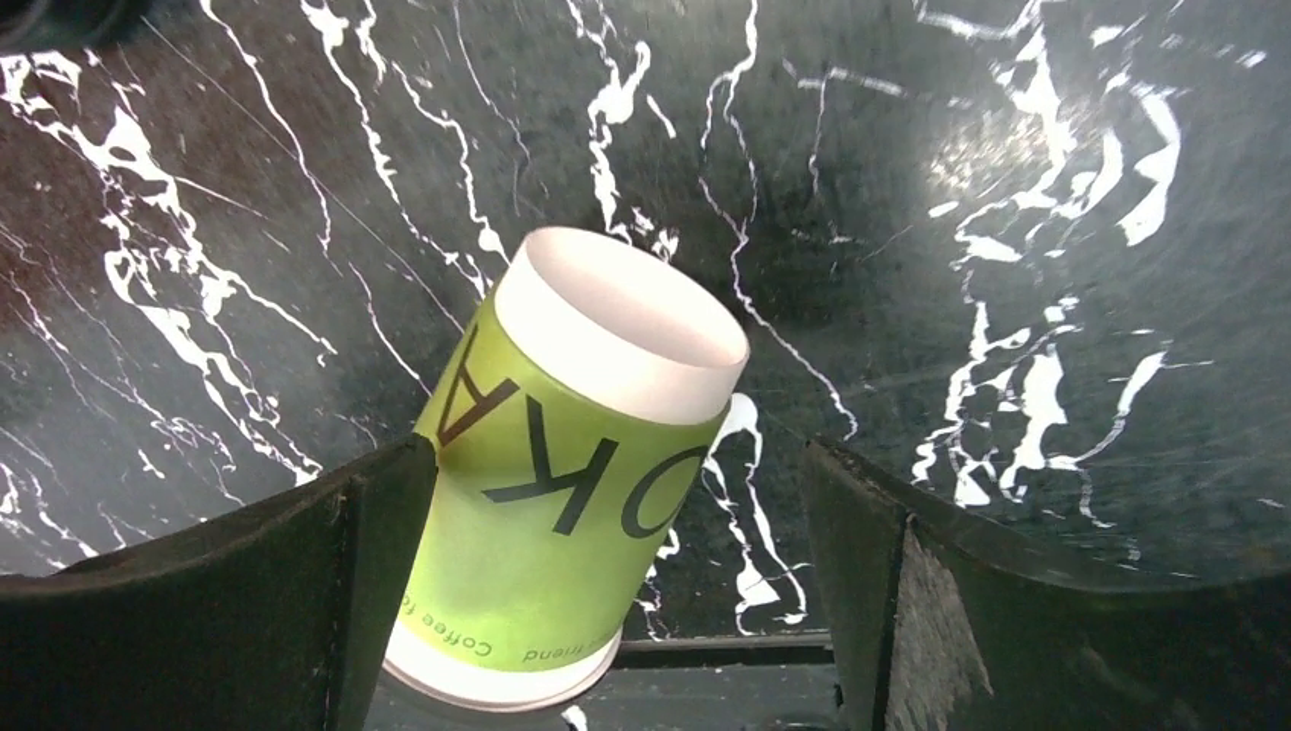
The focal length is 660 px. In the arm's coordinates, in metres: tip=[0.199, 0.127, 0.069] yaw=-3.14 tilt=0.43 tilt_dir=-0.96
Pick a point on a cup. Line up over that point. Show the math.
Cup: pixel (580, 402)
Where the gripper would land: (611, 450)
Gap right in the picture ~ -0.003 m
Gap up in the picture ~ 0.019 m
Picture right, in the arm's axes = (cos(yaw), sin(yaw)) = (cos(-3.14), sin(-3.14)) = (-1.000, -0.002)
Picture up, in the arm's axes = (-sin(yaw), cos(yaw)) = (0.002, -1.000)
Move = gap right * picture right + gap up * picture up = -0.003 * (-1.000, -0.002) + 0.019 * (0.002, -1.000) = (0.003, -0.019) m
Goal = tip + move = (0.199, 0.127) + (0.003, -0.019) = (0.202, 0.108) m
Distance to move = sqrt(0.003**2 + (-0.019)**2) = 0.019 m
Lined up before moving (within 0.02 m)? 0.019 < 0.02, so yes
